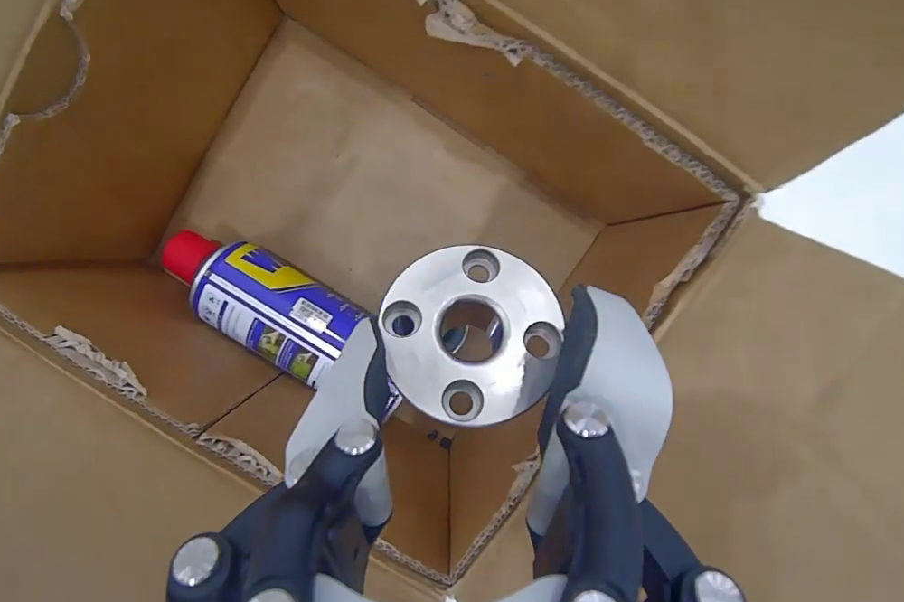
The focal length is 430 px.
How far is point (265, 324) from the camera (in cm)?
28.4
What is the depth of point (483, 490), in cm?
24.1
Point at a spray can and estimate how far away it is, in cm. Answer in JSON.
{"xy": [268, 309], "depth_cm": 28.4}
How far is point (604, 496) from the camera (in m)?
0.073
